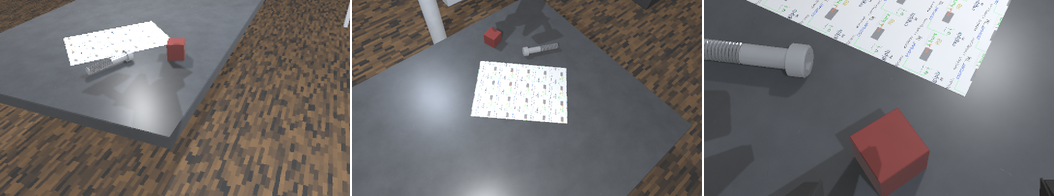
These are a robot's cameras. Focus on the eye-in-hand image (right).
the bolt lateral offset from jaws	0.174m left
the bolt forward distance from tips along the tool axis	0.231m
forward reach from the jaw tips to the block	0.156m
end effector lateral offset to the block	0.035m left
